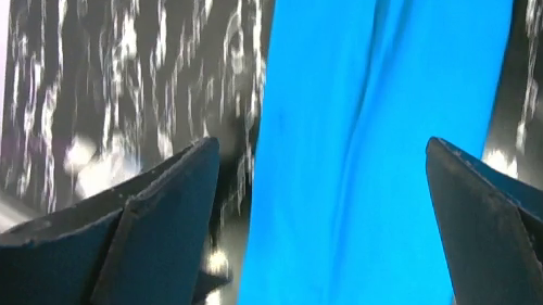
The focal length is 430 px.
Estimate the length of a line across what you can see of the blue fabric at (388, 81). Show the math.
Physical size ≈ 21.5 cm
Edge pixels: (267, 69), (494, 92)
Apparent size = √((494 − 267)² + (92 − 69)²) = 228 px
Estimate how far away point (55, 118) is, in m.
0.59
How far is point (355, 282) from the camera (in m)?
0.42
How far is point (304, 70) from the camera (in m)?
0.41
